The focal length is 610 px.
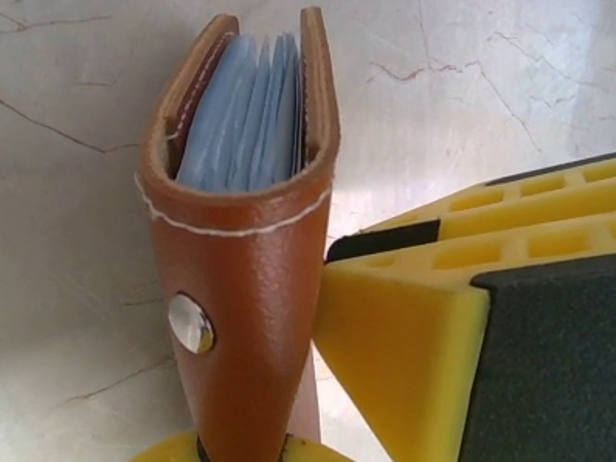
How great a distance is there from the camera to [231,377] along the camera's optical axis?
0.204 feet

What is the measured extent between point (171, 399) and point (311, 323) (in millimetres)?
82

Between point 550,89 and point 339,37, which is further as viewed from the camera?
point 550,89

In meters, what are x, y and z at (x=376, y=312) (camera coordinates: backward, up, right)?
(-0.094, -0.012, 0.010)

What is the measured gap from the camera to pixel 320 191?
0.191 feet

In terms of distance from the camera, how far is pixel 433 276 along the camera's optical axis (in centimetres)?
8.7

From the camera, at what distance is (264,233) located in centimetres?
5.5

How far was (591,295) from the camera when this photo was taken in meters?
0.075

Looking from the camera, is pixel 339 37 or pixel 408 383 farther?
pixel 339 37

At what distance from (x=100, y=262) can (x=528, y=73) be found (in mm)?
212

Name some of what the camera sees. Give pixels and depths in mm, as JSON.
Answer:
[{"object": "metal snap", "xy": [190, 324], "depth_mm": 60}]

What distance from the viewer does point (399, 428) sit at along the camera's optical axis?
92mm

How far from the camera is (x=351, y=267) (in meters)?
0.102

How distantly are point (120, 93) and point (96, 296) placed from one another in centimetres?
3.9

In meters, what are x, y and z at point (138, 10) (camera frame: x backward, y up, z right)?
(-0.110, 0.041, -0.031)

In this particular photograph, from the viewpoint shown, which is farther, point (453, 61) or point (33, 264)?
point (453, 61)

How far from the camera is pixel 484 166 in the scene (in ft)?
0.820
